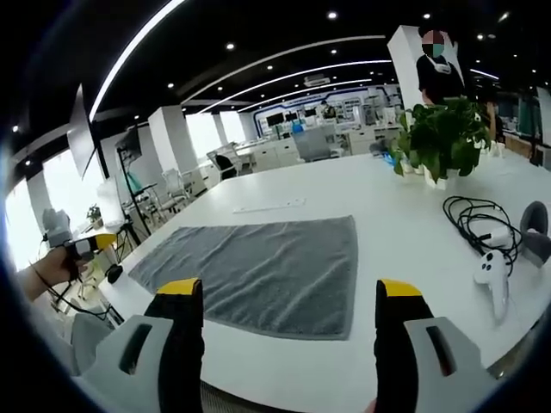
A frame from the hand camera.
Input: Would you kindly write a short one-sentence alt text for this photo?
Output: A wide-angle view of an office with a grey cloth lying on a table in front of two gripper jaws.
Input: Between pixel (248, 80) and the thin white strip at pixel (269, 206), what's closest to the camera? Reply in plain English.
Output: Looking at pixel (248, 80) and the thin white strip at pixel (269, 206), what sits nearer the lens is the thin white strip at pixel (269, 206).
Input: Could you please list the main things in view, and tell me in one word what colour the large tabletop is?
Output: White
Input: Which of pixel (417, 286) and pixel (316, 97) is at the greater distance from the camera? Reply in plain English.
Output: Comparing how far pixel (417, 286) and pixel (316, 97) are from the camera, the farther is pixel (316, 97).
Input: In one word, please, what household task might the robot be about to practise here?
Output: Folding
